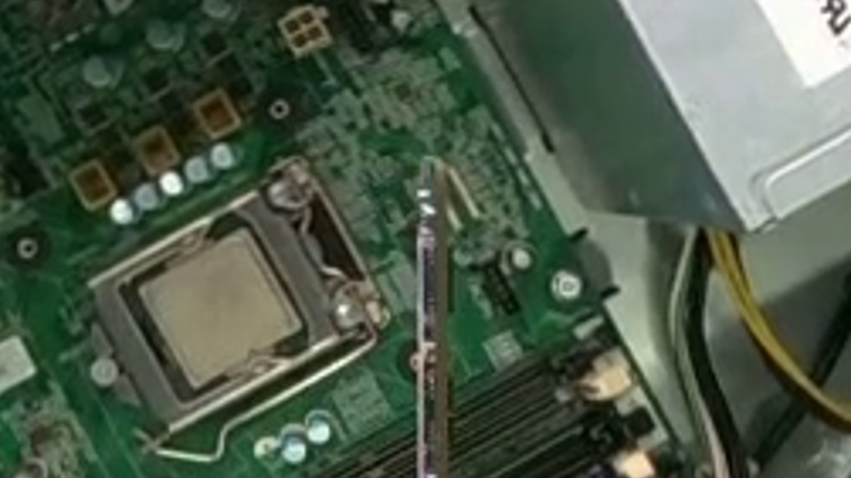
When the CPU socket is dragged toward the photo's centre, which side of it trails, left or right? Left
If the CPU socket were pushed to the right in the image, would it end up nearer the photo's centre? Yes
